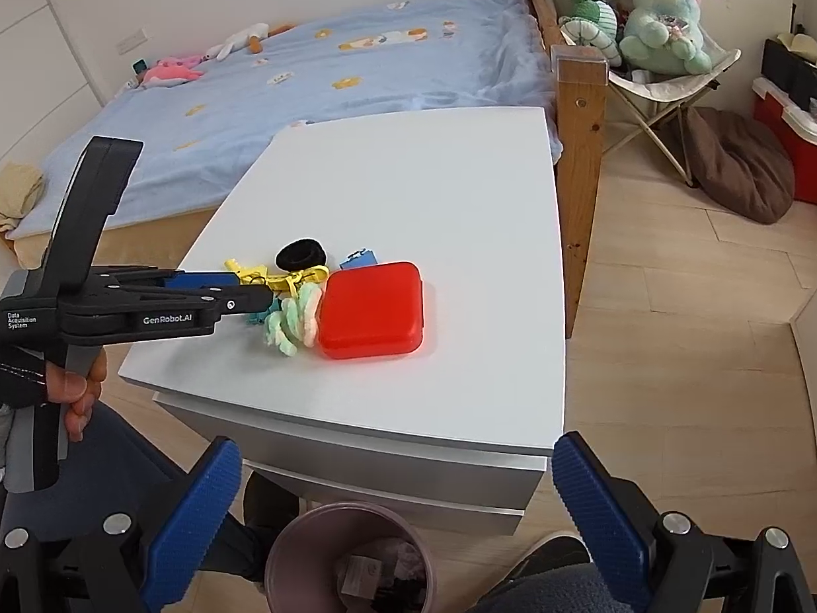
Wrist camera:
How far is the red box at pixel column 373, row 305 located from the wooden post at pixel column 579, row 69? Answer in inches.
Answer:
14.6in
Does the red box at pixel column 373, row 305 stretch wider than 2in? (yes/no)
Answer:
Yes
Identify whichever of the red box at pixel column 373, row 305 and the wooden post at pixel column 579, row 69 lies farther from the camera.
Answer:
The wooden post
